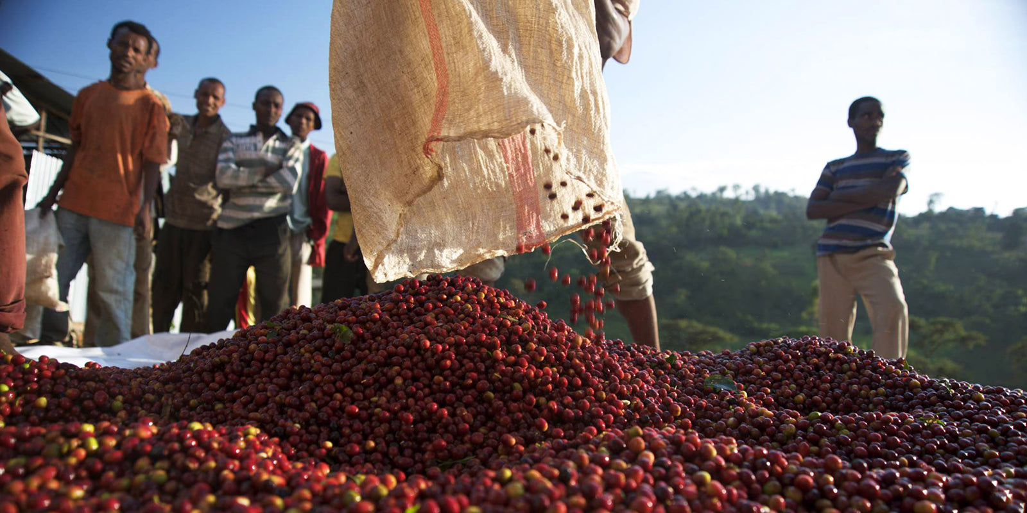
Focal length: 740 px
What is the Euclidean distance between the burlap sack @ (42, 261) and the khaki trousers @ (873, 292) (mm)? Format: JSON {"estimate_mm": 3888}
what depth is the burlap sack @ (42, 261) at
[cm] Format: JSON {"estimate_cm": 332.1}
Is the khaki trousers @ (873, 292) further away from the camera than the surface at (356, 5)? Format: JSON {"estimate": true}
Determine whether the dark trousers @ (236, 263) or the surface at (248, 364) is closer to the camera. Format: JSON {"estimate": "surface at (248, 364)"}
